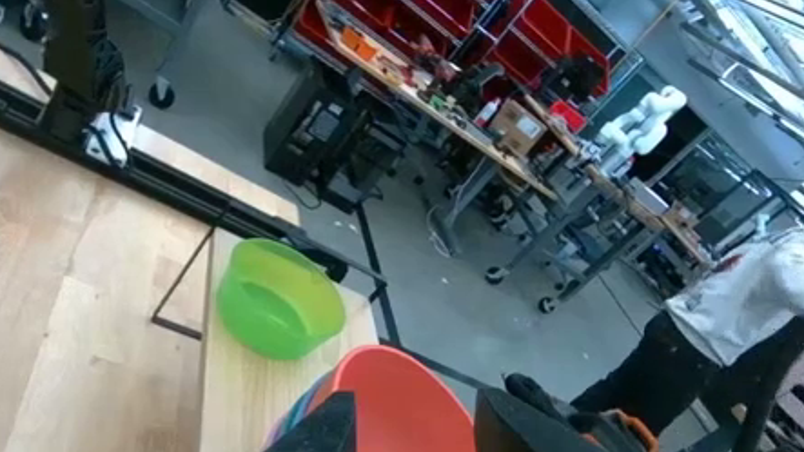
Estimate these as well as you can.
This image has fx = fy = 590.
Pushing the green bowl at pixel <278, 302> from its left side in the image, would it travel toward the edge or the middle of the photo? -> the middle
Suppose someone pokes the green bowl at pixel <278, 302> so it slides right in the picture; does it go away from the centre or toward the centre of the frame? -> toward the centre
